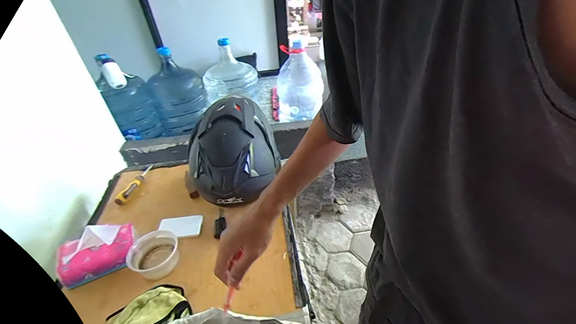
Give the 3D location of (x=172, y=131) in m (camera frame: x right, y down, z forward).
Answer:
(-0.619, -0.164, 1.395)

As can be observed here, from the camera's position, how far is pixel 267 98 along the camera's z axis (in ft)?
6.344

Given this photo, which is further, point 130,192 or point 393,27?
point 130,192

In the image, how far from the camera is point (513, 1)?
0.471 ft

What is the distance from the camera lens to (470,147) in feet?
0.655

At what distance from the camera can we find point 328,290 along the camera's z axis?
4.215ft

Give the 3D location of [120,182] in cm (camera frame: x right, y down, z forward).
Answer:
(-57.2, 7.1, 89.2)

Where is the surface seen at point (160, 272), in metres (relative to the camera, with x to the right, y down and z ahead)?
(-0.316, 0.273, 0.646)

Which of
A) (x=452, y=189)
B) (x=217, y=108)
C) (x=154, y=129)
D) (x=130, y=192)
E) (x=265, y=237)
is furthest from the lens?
(x=154, y=129)

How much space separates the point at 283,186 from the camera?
438 millimetres

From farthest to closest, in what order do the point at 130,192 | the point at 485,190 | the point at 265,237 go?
the point at 130,192, the point at 265,237, the point at 485,190

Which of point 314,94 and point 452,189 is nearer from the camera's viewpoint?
point 452,189

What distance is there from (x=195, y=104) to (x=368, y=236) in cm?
118.9

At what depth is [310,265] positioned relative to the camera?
1386mm

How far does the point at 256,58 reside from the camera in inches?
81.29

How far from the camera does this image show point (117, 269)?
0.658m

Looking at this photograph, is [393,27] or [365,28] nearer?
[393,27]

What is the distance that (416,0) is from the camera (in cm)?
19.8

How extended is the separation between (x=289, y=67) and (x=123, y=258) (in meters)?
1.058

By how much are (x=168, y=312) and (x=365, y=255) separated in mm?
1086

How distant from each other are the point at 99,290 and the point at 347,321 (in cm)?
98.6

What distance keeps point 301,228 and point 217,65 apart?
3.320ft

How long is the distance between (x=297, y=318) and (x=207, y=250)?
28.7cm
